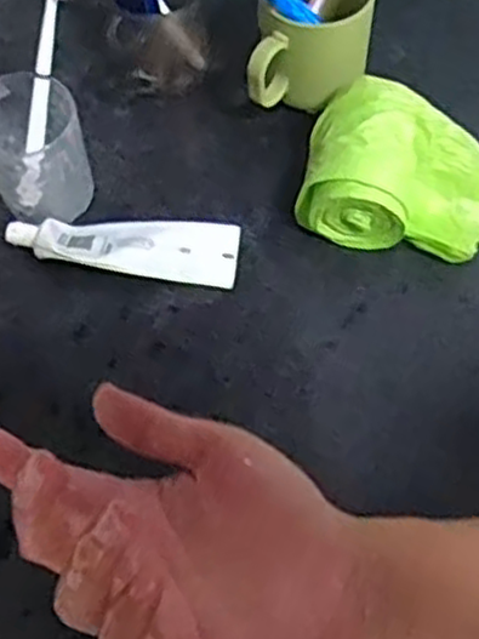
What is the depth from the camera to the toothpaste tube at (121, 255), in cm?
61.1
